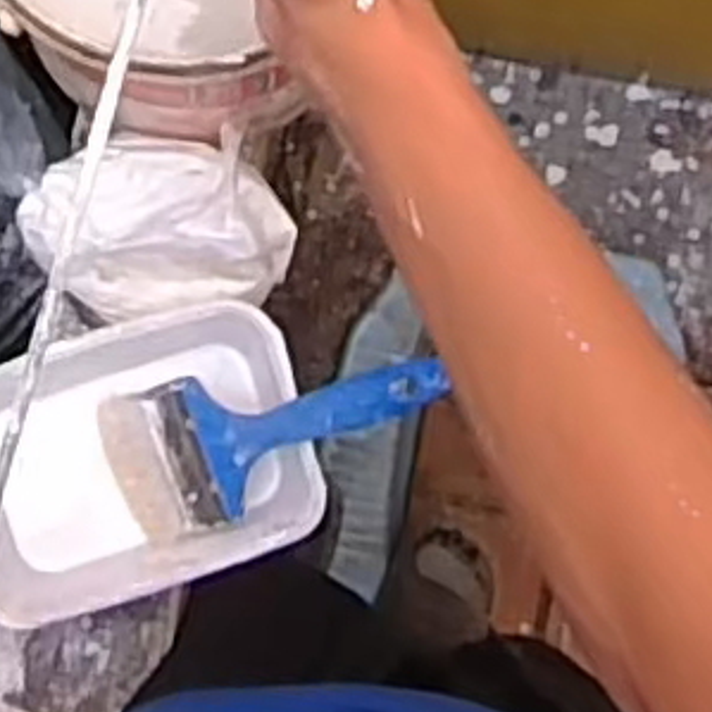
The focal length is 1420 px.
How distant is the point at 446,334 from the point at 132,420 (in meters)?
0.317

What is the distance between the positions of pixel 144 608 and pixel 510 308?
1.262 ft

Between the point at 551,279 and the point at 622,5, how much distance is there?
1027 millimetres

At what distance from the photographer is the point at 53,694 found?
728mm

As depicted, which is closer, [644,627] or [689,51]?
[644,627]

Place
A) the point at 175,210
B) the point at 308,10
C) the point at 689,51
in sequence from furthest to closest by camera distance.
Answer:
the point at 689,51, the point at 175,210, the point at 308,10

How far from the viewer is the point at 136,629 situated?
2.396ft

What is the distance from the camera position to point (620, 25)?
55.43 inches

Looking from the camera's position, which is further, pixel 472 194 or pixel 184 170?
pixel 184 170

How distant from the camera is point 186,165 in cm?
69.6

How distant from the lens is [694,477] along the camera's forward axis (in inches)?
15.75

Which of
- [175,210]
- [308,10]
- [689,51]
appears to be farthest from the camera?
[689,51]

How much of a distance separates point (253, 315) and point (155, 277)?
0.059 meters

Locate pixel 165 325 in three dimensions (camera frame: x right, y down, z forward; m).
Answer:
(-0.091, -0.015, 0.681)

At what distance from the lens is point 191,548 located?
0.695 m

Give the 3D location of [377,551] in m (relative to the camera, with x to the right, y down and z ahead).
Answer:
(0.021, 0.194, 1.407)

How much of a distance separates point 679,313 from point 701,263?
0.056 metres

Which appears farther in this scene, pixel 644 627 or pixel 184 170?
pixel 184 170

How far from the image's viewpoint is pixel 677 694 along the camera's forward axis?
407 millimetres

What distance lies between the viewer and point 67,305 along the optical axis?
2.395 feet

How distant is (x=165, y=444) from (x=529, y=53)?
33.76 inches

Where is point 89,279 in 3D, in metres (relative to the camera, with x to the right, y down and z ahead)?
(-0.131, -0.038, 0.698)

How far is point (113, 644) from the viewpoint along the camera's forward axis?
730 mm
